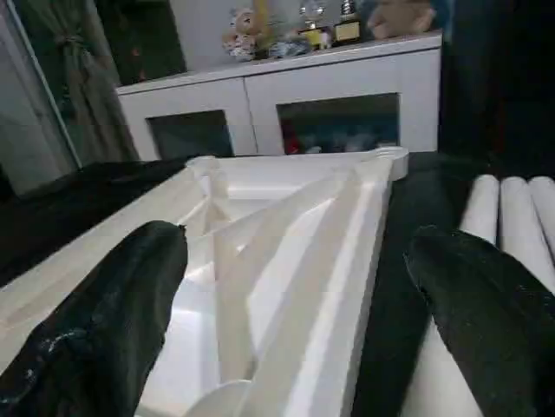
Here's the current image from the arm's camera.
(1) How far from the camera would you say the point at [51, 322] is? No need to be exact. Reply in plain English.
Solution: Maybe 6 cm.
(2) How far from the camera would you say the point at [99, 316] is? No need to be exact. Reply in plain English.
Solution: Maybe 6 cm.
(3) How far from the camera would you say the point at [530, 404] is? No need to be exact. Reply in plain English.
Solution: Maybe 6 cm.
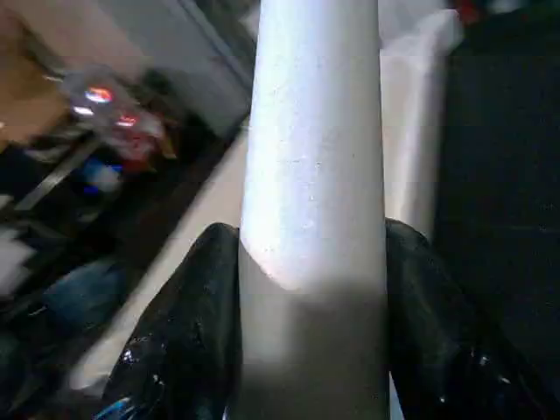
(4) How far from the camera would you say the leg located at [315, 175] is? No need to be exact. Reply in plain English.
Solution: Maybe 8 cm.
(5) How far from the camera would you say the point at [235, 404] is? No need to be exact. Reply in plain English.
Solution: Maybe 8 cm.
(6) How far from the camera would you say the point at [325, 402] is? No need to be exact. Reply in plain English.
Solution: Maybe 7 cm.
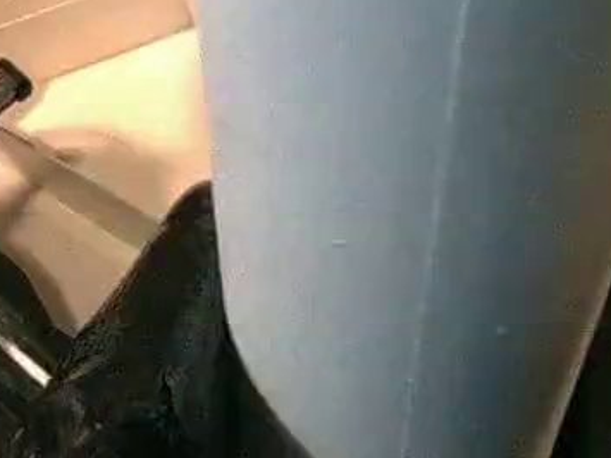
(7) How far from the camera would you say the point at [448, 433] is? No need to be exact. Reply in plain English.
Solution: Maybe 7 cm.
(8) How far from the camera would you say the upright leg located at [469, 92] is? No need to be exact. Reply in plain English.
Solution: Maybe 5 cm.
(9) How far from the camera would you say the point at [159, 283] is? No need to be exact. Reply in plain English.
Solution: Maybe 7 cm.
